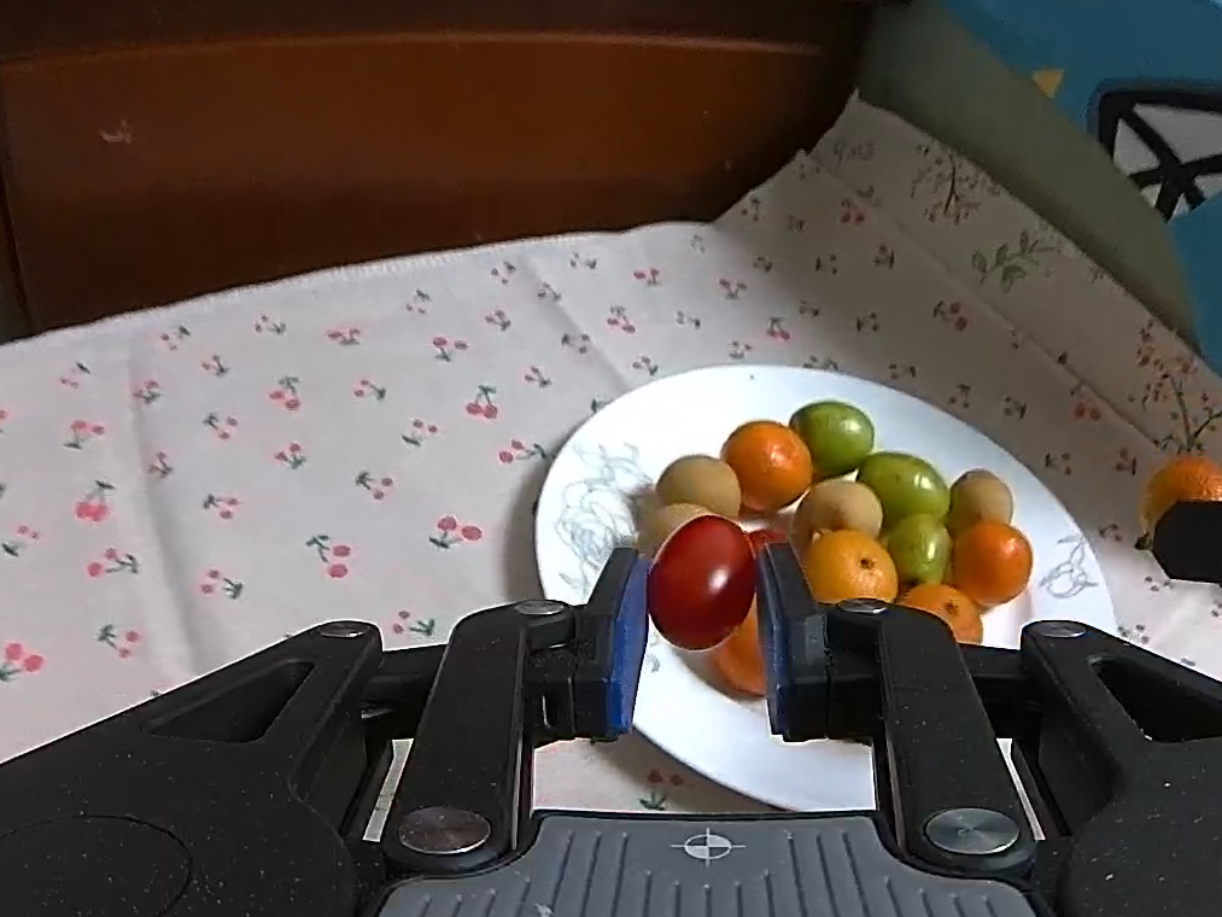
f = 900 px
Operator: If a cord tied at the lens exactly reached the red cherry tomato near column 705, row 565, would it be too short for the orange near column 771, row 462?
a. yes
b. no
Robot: a
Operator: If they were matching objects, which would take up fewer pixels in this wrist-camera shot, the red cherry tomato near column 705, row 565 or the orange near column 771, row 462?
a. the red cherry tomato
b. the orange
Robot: b
